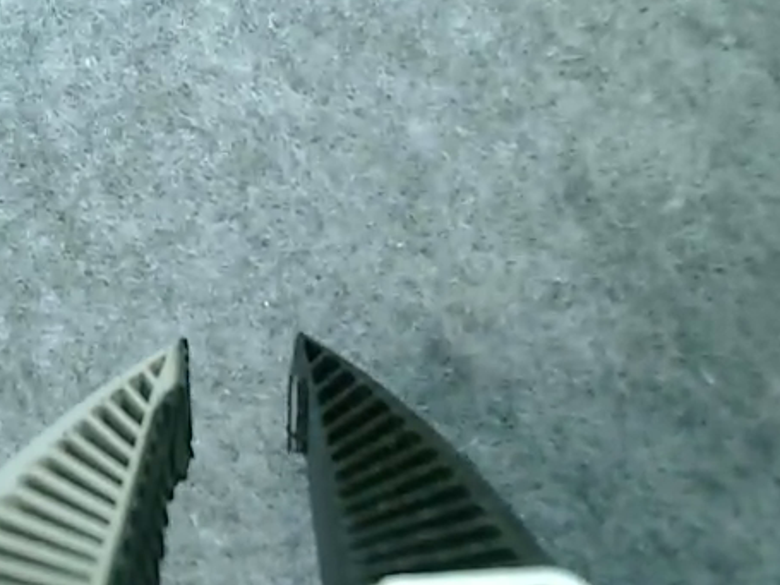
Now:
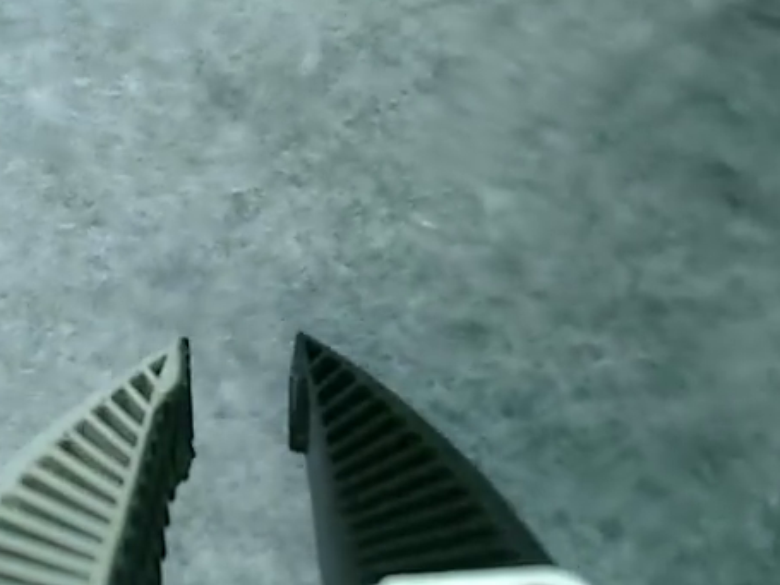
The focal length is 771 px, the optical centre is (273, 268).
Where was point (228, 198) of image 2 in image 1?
[548, 278]
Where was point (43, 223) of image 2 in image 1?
[378, 229]
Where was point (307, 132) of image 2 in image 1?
[640, 254]
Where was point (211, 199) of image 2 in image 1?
[532, 273]
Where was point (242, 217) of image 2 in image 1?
[553, 299]
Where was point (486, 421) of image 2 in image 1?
[693, 564]
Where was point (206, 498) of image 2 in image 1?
hidden
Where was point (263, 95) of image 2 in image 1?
[614, 206]
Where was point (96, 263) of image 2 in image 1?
[409, 282]
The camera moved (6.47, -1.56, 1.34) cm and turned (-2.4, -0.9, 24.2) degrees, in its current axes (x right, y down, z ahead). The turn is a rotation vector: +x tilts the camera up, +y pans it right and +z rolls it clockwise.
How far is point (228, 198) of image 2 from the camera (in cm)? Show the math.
In image 1: (548, 278)
Lens distortion: small
With the camera's turn undone = (548, 278) rotated by (2.4, 0.9, -24.2) degrees = (535, 129)
Parallax in x = 535 - 228 = 307 px
Pixels from centre = 535 - 273 = 262 px
Depth = (focal length * move right - pixels from centre * move ahead) / parallax = (771 * 6.47 - 262 * 1.34) / 307 = (4988.37 - 351.08) / 307 = 4637.29 / 307 = 15.1 cm
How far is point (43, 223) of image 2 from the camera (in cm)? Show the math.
In image 1: (378, 229)
Lens distortion: small
With the camera's turn undone = (378, 229) rotated by (2.4, 0.9, -24.2) degrees = (358, 155)
Parallax in x = 358 - 43 = 315 px
Pixels from centre = 358 - 273 = 85 px
Depth = (focal length * move right - pixels from centre * move ahead) / parallax = (771 * 6.47 - 85 * 1.34) / 315 = (4988.37 - 113.9) / 315 = 4874.47 / 315 = 15.5 cm
